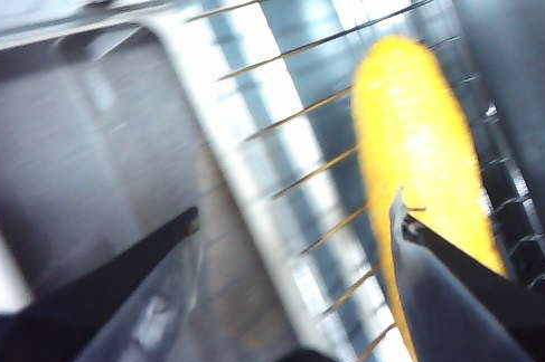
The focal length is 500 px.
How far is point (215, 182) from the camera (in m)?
0.244
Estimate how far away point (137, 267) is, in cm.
9.5
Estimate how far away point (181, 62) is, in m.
0.245
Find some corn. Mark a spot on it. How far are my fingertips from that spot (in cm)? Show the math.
Where the fingertips would meet: at (299, 220), depth ≈ 13.4 cm
Corn: at (409, 118), depth ≈ 19.8 cm
Ahead = object depth − fingertip depth = 19.8 − 13.4 = 6.4 cm
Right of the fingertips ≈ 4.3 cm
Down from the fingertips ≈ -2.8 cm
Distance = √(ahead² + right² + down²) = √(6.4² + 4.3² + (-2.8)²) = 8.2 cm
